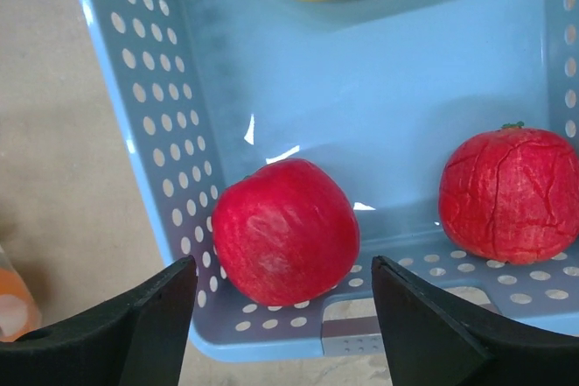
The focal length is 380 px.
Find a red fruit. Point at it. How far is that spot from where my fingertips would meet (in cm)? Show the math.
Where the fingertips would meet: at (283, 274), depth ≈ 14.8 cm
Red fruit: at (285, 225), depth ≈ 17.3 cm
Ahead = object depth - fingertip depth = 17.3 - 14.8 = 2.5 cm
Right of the fingertips ≈ 0.1 cm
Down from the fingertips ≈ -1.8 cm
Total distance = sqrt(ahead^2 + right^2 + down^2) = sqrt(2.5^2 + 0.1^2 + (-1.8)^2) = 3.1 cm
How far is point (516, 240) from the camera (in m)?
0.169
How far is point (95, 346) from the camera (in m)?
0.072
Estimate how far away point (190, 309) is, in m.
0.139
